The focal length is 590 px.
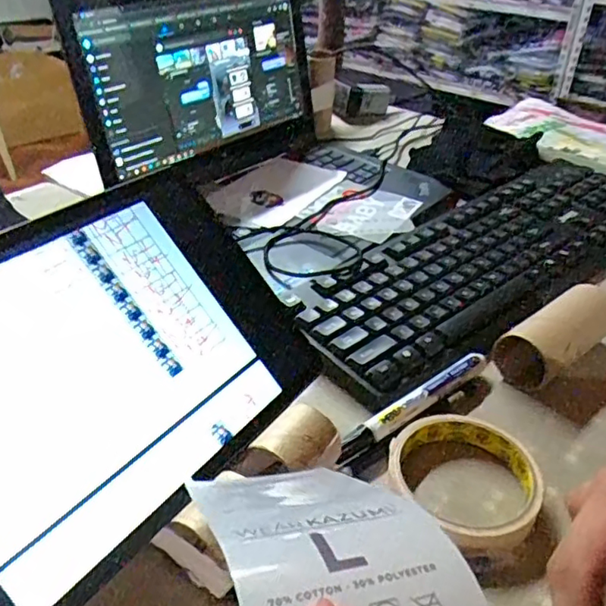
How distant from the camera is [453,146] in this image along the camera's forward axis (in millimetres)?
747

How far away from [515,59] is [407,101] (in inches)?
18.76

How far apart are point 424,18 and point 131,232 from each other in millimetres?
2253

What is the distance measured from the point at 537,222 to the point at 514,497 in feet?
1.034

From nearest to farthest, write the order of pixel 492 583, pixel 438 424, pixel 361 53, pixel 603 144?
1. pixel 492 583
2. pixel 438 424
3. pixel 603 144
4. pixel 361 53

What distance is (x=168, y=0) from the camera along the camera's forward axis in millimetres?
537

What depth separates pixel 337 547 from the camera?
0.203 meters

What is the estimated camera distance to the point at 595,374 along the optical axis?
43.6 cm

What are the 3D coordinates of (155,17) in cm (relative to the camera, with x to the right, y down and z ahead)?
(-13.6, -26.3, 53.5)

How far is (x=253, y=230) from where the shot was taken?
1.846 ft

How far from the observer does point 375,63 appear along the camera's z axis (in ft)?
8.192

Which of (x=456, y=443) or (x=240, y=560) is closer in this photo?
(x=240, y=560)

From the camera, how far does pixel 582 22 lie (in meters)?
2.314

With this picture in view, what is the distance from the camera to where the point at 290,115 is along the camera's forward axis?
2.296 ft

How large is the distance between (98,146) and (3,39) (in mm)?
2215

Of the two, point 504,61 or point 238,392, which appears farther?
point 504,61

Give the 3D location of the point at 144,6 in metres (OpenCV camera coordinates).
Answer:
(-0.141, -0.264, 0.518)

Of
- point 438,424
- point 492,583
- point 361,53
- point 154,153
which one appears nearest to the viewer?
point 492,583

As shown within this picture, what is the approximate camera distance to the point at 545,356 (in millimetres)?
403

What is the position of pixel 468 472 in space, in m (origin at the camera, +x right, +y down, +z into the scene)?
(0.101, 0.104, 0.364)

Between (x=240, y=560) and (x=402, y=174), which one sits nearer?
(x=240, y=560)

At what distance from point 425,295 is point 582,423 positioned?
14.4 cm

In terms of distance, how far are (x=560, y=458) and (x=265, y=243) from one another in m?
0.307
